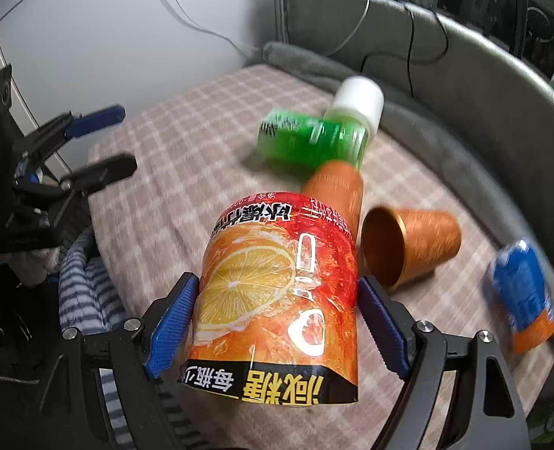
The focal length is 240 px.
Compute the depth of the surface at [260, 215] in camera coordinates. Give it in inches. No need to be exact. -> It's 4 inches away.
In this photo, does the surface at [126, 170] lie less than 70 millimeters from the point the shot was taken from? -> No
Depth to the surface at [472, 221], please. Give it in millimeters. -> Roughly 234 millimeters from the viewpoint.
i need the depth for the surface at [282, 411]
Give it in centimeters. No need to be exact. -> Roughly 15 centimeters.
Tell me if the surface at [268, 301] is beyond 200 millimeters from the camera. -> No
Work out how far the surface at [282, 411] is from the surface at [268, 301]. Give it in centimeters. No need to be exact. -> About 15 centimeters apart.
